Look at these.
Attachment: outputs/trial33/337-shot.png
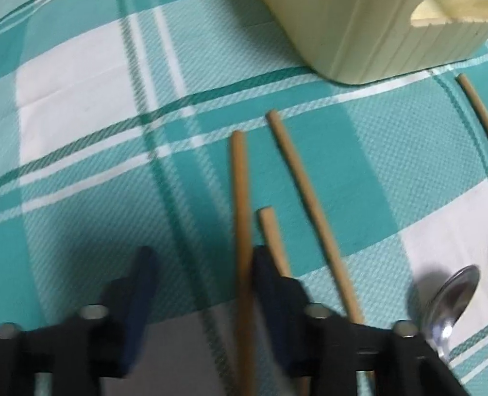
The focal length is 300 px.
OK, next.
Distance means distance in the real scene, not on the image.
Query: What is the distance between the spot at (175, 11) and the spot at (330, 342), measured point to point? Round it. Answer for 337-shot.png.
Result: around 19 centimetres
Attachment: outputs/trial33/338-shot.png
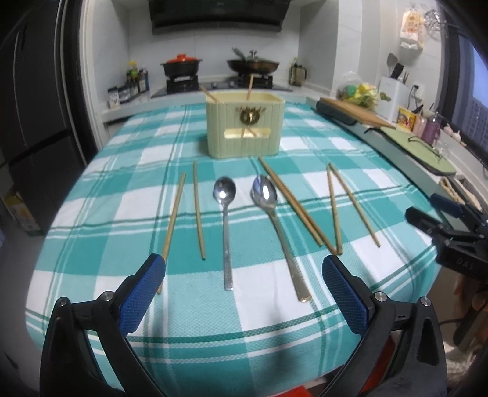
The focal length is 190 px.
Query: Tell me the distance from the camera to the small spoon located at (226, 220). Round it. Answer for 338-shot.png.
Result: around 26 centimetres
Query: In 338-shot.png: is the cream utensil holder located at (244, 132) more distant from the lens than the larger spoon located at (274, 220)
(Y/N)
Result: Y
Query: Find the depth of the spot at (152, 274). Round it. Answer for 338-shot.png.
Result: around 9 centimetres
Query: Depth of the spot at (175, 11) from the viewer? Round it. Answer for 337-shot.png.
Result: around 16 centimetres
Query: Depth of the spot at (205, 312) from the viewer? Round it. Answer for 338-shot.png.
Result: around 17 centimetres
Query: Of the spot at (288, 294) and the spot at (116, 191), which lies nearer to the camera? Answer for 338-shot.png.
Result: the spot at (288, 294)
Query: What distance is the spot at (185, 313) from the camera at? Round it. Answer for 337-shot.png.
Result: around 12 centimetres
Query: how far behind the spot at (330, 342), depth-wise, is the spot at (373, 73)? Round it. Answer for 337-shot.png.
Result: around 7 centimetres
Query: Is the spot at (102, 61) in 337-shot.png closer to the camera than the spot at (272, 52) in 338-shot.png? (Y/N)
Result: Y
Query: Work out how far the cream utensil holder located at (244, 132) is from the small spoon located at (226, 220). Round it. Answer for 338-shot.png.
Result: around 19 centimetres
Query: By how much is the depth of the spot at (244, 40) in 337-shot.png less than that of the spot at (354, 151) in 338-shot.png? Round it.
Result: 31 centimetres
